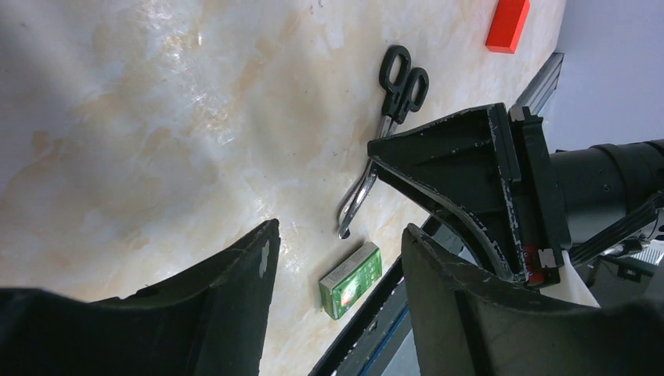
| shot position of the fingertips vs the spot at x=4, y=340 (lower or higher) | higher |
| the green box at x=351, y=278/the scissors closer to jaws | the green box |
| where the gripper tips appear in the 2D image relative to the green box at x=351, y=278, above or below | above |
